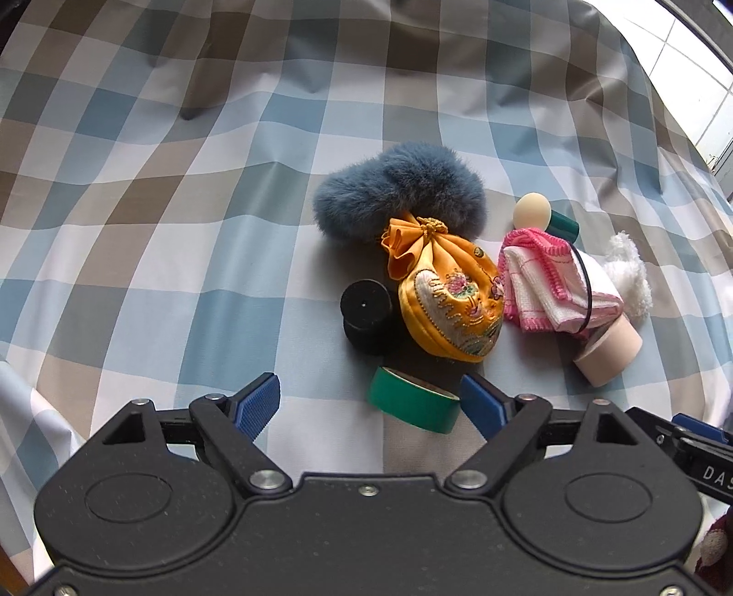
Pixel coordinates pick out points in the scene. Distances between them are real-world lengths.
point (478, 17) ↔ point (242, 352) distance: 18 in.
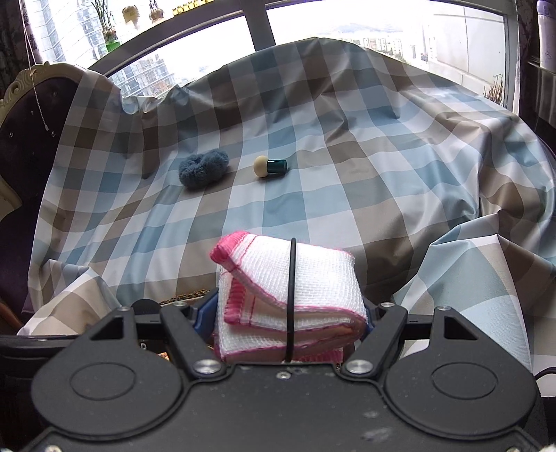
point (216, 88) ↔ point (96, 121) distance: 15 in.
